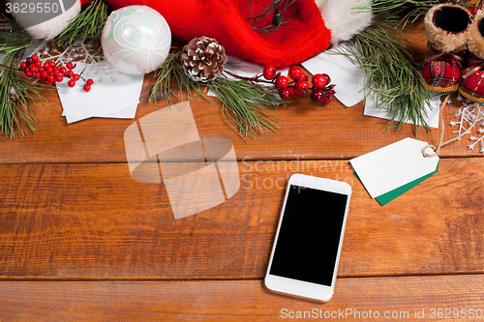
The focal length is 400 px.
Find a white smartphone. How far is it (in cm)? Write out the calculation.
Location: (309, 238)
Edge pixels: (296, 296), (321, 178)
Size in the image = sqrt((321 - 296)**2 + (296 - 178)**2) = 121 px
Real size ~ 13.3 cm
Depth = focal length * real size / size in the image = 400 * 13.3 / 121 = 44.0 cm
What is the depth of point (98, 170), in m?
0.472
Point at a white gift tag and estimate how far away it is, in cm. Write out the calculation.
Location: (393, 166)
Edge pixels: (358, 176), (438, 157)
Size in the image = sqrt((438 - 358)**2 + (176 - 157)**2) = 82 px
Real size ~ 9.5 cm
Depth = focal length * real size / size in the image = 400 * 9.5 / 82 = 46.3 cm
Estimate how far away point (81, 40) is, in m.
0.517
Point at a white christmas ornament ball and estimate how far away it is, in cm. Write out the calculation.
Location: (136, 40)
Edge pixels: (102, 43), (170, 36)
Size in the image = sqrt((170 - 102)**2 + (43 - 36)**2) = 68 px
Real size ~ 7.9 cm
Depth = focal length * real size / size in the image = 400 * 7.9 / 68 = 46.5 cm
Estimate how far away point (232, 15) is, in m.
0.468
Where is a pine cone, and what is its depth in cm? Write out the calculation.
Location: (203, 59)
Edge pixels: (197, 80), (209, 38)
Size in the image = sqrt((209 - 197)**2 + (80 - 38)**2) = 44 px
Real size ~ 5.2 cm
Depth = focal length * real size / size in the image = 400 * 5.2 / 44 = 47.3 cm
